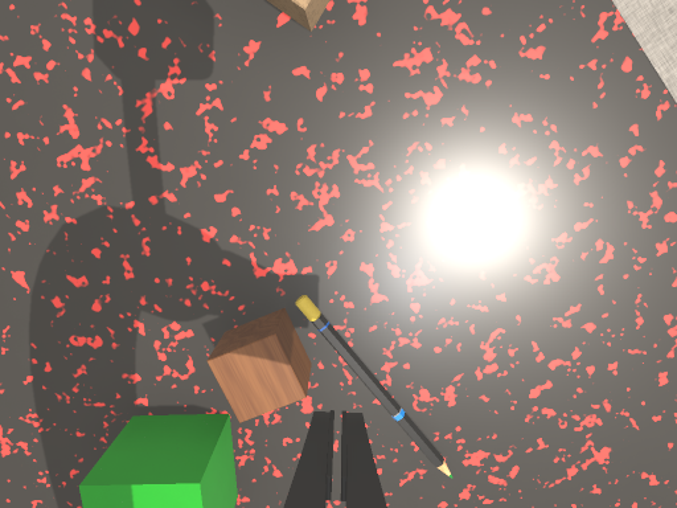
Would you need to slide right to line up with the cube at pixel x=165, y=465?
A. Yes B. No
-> B
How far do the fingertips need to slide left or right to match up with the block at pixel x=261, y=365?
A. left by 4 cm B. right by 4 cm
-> A
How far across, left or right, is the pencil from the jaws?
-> right by 2 cm
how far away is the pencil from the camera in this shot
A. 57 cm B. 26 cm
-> B
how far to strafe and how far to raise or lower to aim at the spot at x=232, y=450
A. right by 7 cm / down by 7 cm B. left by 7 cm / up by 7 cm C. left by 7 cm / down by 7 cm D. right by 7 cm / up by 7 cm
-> C
